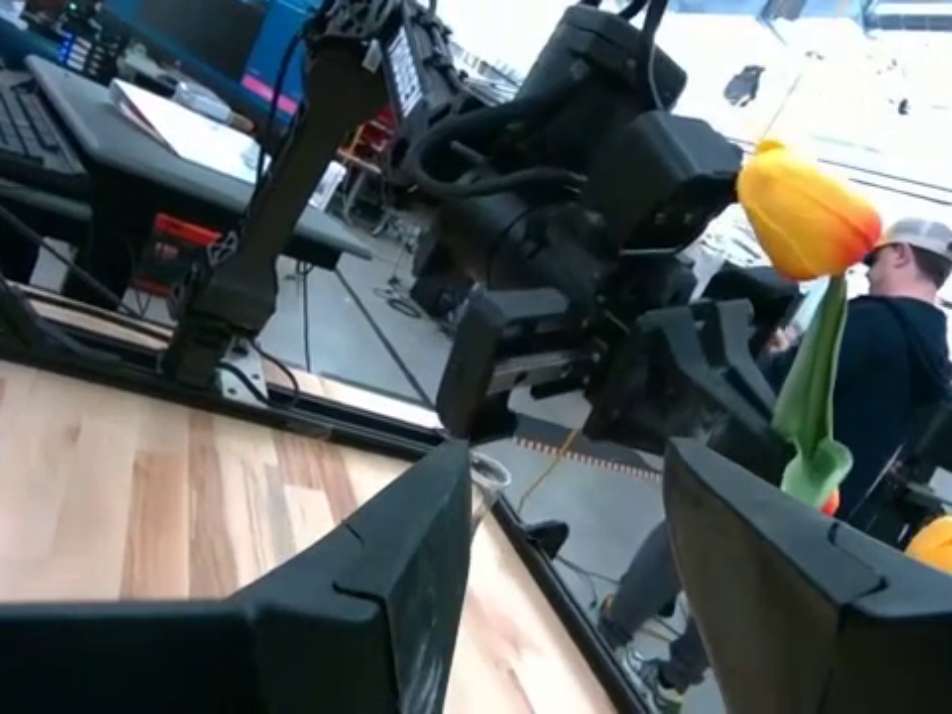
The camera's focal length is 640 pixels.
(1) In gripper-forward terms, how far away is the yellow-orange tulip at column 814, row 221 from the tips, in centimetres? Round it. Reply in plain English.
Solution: The axial distance from the jaws to the yellow-orange tulip at column 814, row 221 is 10 cm.
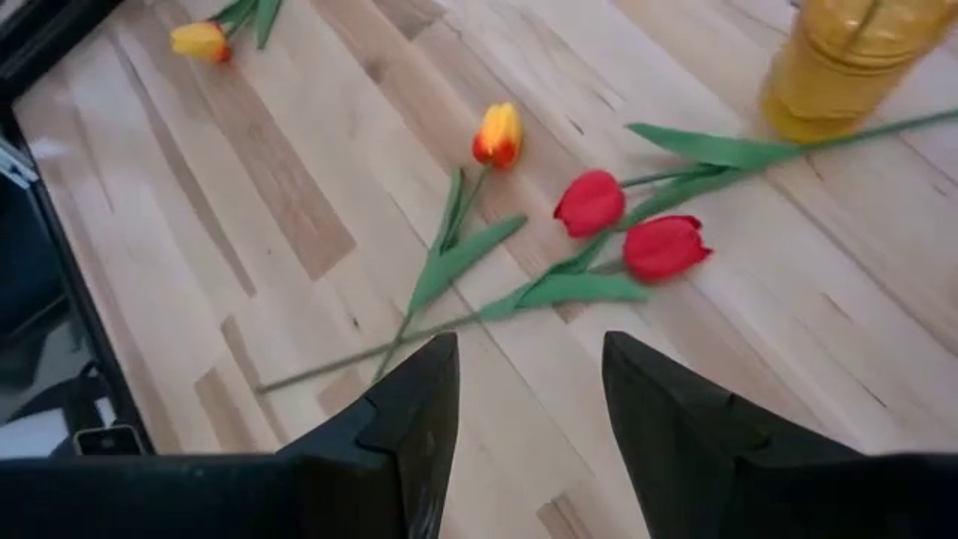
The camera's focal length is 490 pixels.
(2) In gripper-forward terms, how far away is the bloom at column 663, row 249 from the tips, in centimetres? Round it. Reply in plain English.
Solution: The axial distance from the jaws to the bloom at column 663, row 249 is 18 cm.
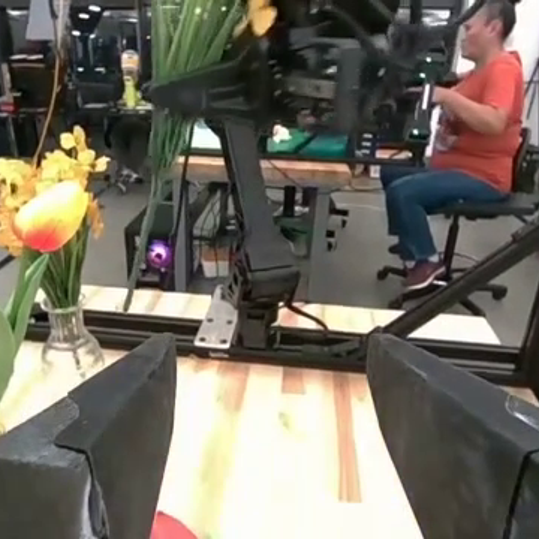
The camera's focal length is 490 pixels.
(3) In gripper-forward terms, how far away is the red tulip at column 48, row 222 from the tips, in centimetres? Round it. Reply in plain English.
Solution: The axial distance from the jaws to the red tulip at column 48, row 222 is 18 cm.
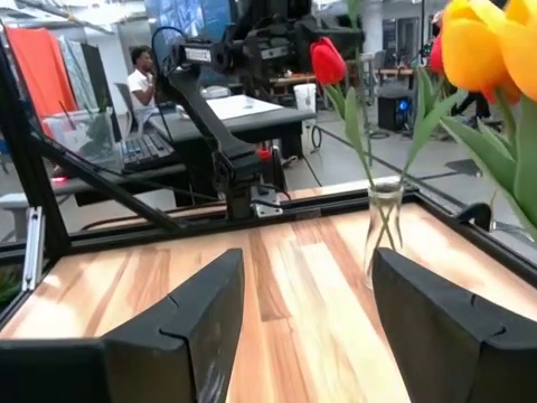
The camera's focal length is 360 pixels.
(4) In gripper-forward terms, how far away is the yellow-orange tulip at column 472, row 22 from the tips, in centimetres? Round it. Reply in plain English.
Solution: The axial distance from the jaws to the yellow-orange tulip at column 472, row 22 is 7 cm.
